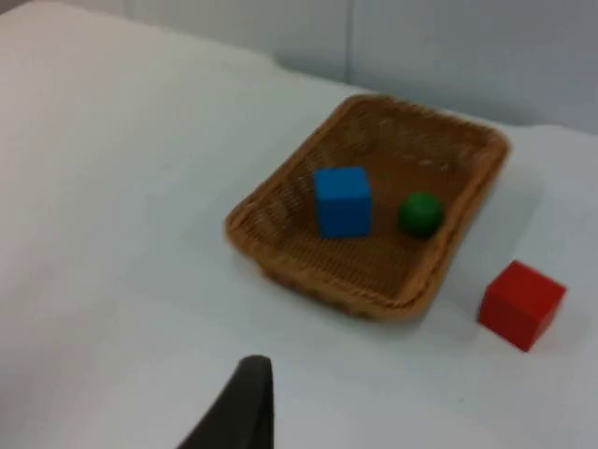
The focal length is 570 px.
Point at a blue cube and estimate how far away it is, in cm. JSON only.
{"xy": [342, 200], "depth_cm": 53.0}
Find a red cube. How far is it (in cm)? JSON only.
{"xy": [520, 305], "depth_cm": 46.5}
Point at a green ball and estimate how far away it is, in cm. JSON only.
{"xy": [420, 213], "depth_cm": 54.9}
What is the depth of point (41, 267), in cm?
55.9
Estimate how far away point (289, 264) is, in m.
0.473
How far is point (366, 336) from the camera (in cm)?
49.9
